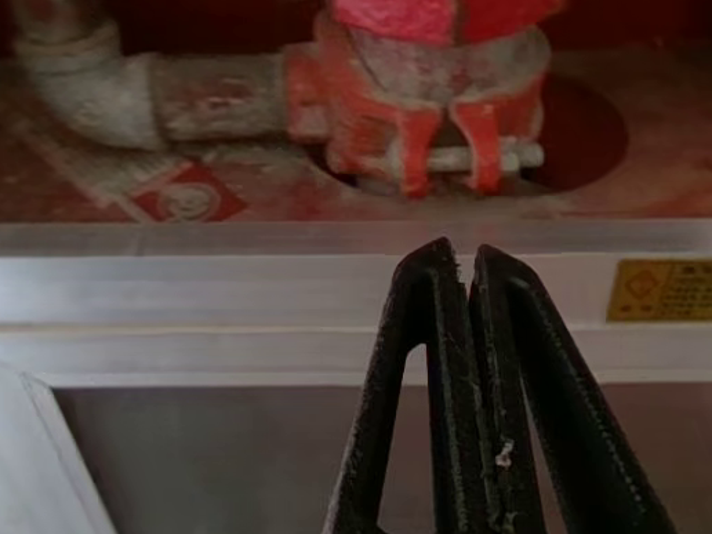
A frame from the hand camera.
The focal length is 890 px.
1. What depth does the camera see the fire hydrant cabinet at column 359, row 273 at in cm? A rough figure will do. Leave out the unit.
35
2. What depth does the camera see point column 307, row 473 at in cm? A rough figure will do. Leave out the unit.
44
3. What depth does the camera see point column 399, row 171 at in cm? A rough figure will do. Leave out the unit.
35
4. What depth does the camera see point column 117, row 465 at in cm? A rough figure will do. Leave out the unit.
44
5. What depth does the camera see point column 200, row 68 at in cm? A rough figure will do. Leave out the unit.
39
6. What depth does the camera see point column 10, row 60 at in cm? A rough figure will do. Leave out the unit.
45
